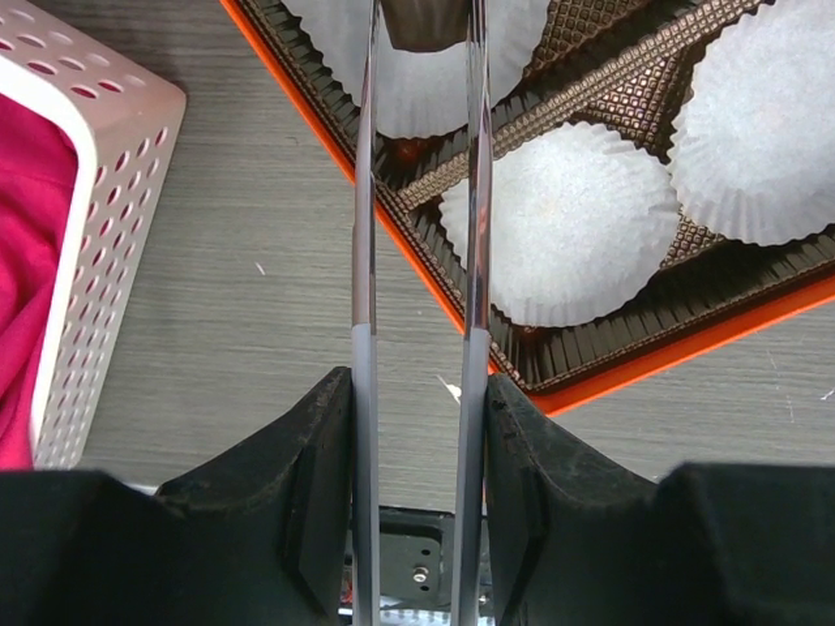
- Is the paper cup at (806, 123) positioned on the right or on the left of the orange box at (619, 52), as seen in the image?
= right
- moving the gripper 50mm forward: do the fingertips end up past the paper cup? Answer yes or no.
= No.
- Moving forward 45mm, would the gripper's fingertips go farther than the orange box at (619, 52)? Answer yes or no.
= No.
